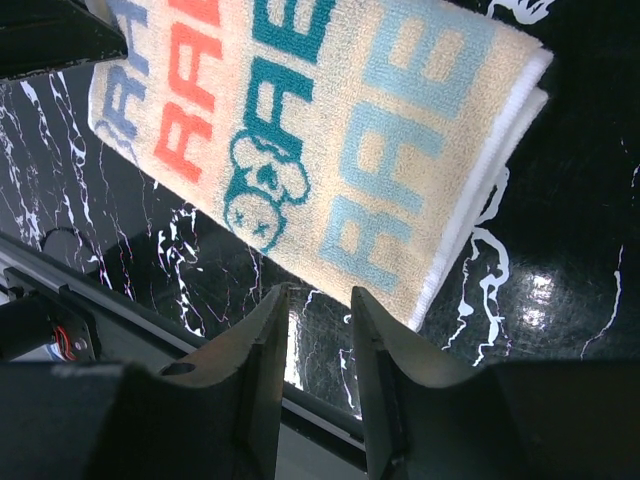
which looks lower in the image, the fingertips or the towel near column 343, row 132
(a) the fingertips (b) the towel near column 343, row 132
a
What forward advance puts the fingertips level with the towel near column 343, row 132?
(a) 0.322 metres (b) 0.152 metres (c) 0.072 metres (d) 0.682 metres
c
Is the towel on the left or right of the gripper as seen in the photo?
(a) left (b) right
b
